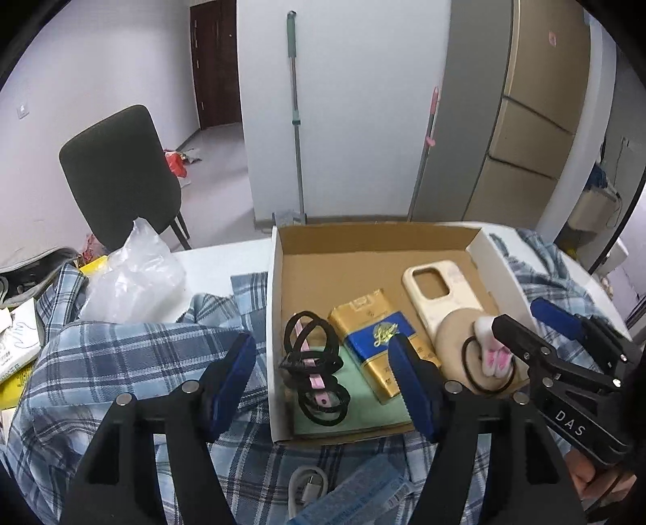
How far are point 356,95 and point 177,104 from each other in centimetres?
266.9

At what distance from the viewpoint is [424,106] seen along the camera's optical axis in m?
0.938

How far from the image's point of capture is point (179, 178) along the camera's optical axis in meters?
1.849

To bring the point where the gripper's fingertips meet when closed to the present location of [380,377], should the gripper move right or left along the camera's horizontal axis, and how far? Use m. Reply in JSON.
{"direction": "right", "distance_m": 0.040}

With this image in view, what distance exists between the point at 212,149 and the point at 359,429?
118.55 inches

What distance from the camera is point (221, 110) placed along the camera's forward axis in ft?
9.336

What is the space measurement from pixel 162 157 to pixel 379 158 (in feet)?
3.309

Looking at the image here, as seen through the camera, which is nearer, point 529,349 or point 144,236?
point 529,349

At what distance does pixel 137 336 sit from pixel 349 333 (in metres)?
0.161

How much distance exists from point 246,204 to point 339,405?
66.16 inches

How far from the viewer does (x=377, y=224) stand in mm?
236

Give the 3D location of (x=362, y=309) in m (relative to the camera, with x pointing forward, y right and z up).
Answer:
(0.198, 0.032, -0.029)

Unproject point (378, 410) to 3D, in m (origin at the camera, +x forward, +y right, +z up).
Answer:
(0.159, 0.041, -0.101)

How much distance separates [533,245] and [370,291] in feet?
1.094

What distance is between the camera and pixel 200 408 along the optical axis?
64 mm

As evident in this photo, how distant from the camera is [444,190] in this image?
3.451ft

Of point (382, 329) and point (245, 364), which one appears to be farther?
point (382, 329)

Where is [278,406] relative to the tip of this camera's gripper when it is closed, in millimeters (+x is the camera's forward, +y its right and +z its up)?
(5, -27, -48)

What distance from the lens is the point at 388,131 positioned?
1.050 m

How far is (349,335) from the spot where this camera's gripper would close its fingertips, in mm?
55

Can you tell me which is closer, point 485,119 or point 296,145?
point 485,119

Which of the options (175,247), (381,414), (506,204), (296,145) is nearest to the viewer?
(381,414)

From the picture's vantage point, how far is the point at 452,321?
0.608ft

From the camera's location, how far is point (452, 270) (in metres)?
0.243

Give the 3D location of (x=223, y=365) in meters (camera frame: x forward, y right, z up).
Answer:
(0.085, -0.038, -0.035)

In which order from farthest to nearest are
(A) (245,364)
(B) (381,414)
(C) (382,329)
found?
(C) (382,329) > (B) (381,414) > (A) (245,364)

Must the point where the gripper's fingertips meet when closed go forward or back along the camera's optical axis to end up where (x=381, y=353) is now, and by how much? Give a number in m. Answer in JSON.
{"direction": "forward", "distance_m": 0.039}
